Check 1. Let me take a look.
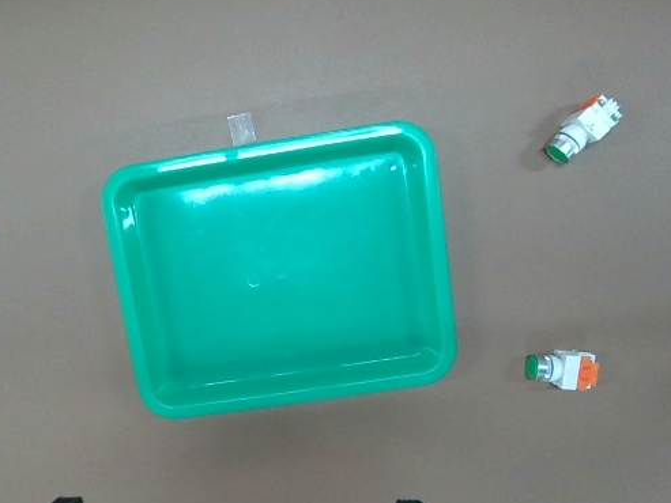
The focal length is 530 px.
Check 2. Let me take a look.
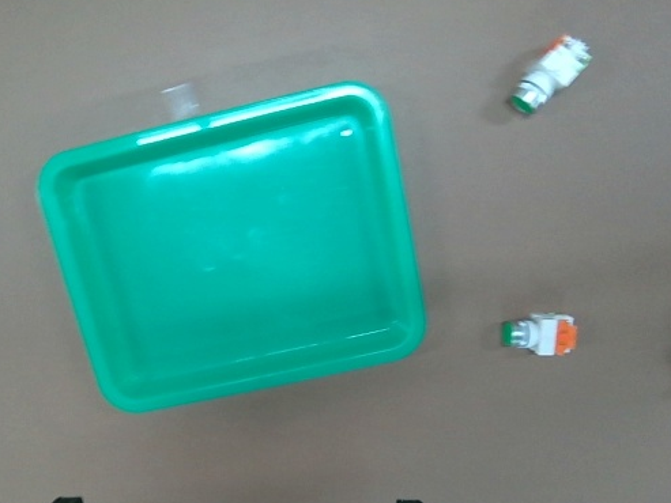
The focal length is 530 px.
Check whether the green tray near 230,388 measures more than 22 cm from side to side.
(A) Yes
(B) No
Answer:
A
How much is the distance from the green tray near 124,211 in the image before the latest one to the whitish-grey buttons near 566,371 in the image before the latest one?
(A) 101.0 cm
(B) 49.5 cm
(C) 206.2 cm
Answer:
B
